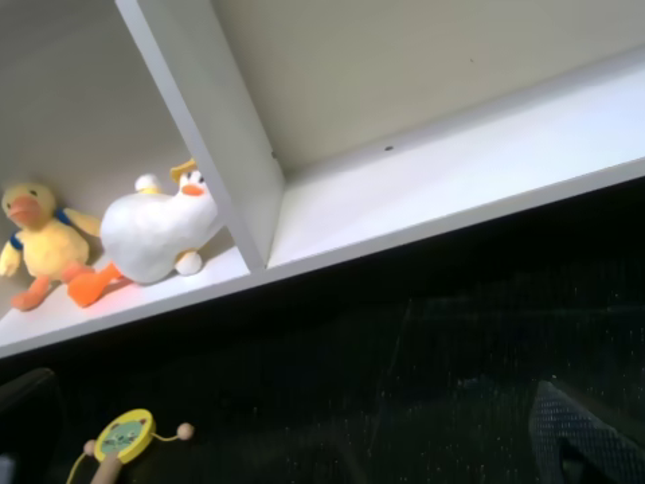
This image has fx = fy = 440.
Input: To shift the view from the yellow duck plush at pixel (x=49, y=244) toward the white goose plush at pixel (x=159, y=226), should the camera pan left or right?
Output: right
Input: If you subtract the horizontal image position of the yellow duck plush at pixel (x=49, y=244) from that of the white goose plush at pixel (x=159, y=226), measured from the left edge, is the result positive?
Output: yes
